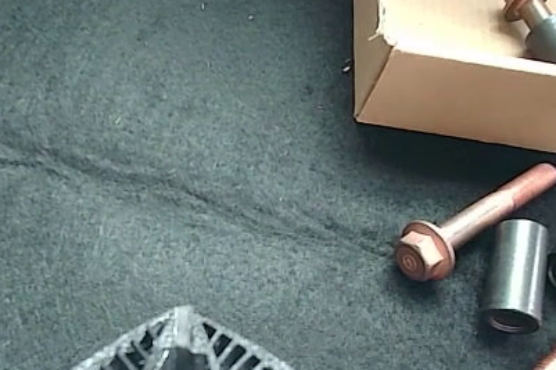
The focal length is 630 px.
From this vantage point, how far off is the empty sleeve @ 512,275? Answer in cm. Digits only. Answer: 20.9
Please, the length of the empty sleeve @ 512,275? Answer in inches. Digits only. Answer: 1.6
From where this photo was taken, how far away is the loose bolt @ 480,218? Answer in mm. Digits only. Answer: 219
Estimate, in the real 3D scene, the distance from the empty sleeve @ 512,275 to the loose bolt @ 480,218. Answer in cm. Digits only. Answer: 2.3
